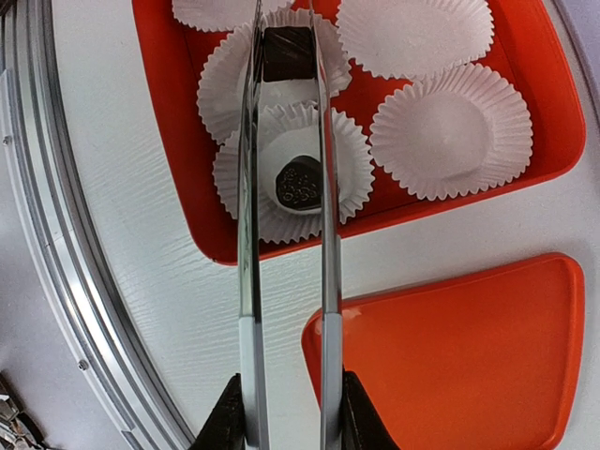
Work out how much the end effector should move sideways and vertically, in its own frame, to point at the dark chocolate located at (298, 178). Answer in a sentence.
To line the gripper up with the dark chocolate located at (298, 178) in its own frame, it should move 0.005 metres to the right and 0.035 metres up.
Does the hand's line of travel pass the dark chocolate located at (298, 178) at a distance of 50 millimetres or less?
Yes
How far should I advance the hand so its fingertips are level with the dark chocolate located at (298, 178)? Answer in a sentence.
Only counting the approach direction, the dark chocolate located at (298, 178) is forward of the fingertip plane by 0.104 metres.
